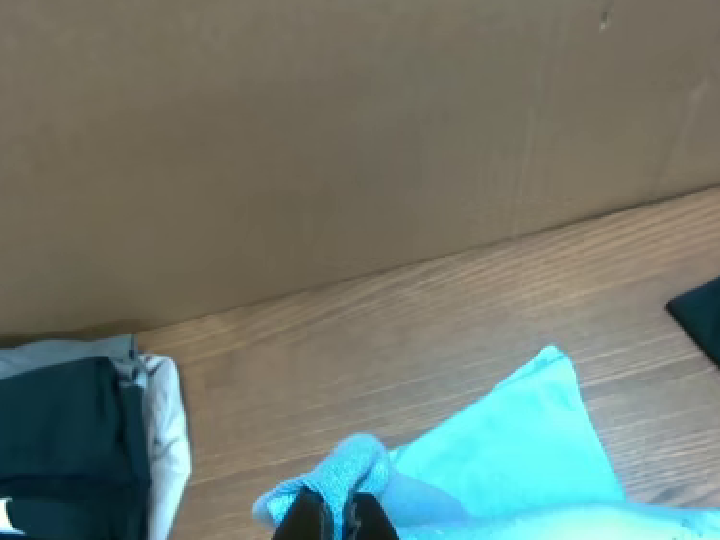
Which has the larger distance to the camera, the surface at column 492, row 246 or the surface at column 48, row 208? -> The surface at column 492, row 246
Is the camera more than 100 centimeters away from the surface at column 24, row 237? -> Nope
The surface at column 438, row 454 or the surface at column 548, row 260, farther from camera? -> The surface at column 548, row 260
